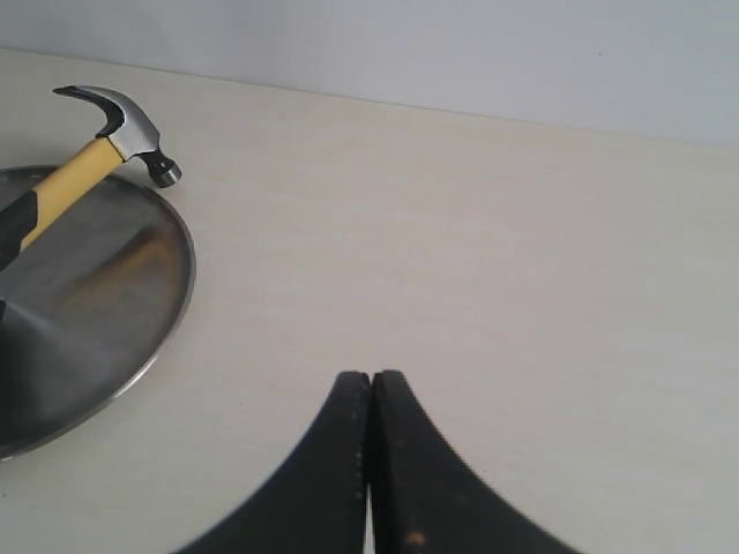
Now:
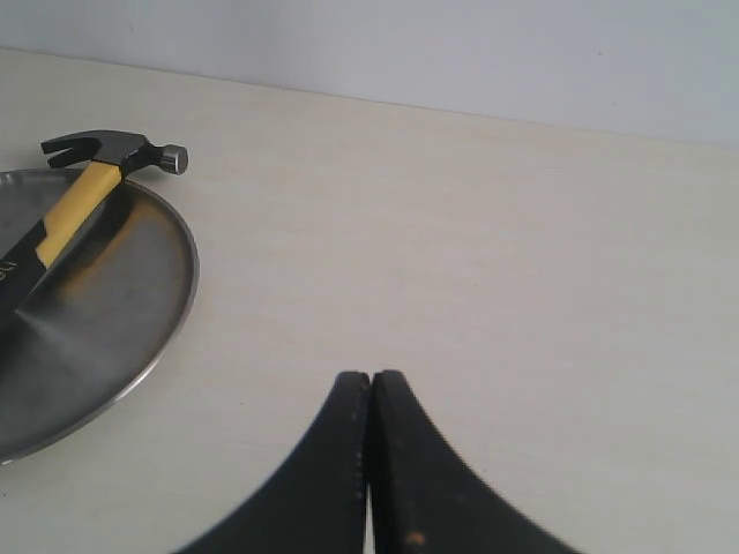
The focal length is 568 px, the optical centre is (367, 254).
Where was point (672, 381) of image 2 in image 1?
[672, 382]
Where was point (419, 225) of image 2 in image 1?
[418, 226]
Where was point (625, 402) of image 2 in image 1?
[625, 403]
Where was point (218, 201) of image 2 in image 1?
[217, 201]
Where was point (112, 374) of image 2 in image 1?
[109, 373]
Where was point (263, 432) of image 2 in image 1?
[261, 431]
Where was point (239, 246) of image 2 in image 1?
[238, 246]
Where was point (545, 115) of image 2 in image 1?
[544, 119]
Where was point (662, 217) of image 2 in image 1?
[661, 220]
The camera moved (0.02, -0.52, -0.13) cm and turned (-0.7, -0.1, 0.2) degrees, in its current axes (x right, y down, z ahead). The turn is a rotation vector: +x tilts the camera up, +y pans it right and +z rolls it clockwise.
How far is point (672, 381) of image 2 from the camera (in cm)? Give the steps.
Match in image 1: (672, 382)
Lens distortion: small
With the camera's turn undone = (672, 382) rotated by (0.7, 0.1, -0.2) degrees = (673, 374)
Disparity in y = 374 - 381 = -7 px, too small to triangulate
Estimated depth ≈ 39.5 cm
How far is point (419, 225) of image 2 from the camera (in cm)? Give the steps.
Match in image 1: (418, 226)
Lens distortion: small
With the camera's turn undone = (418, 226) rotated by (0.7, 0.1, -0.2) degrees = (419, 219)
Disparity in y = 219 - 225 = -6 px, too small to triangulate
Estimated depth ≈ 48.5 cm
